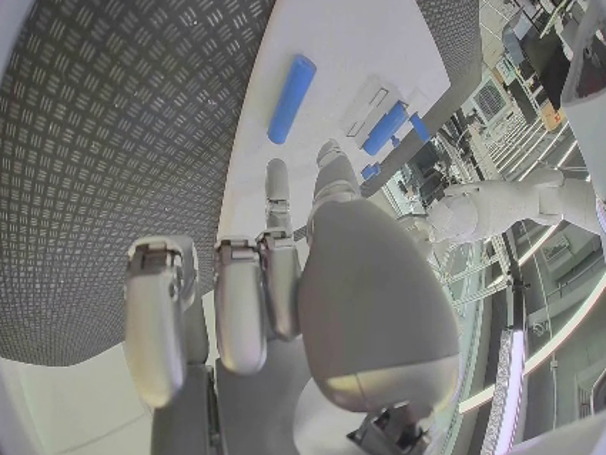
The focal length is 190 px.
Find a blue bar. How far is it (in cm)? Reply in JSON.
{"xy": [300, 76], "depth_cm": 9.7}
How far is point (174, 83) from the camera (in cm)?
7.2
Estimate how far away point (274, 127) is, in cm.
12.1
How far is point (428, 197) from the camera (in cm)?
158.8
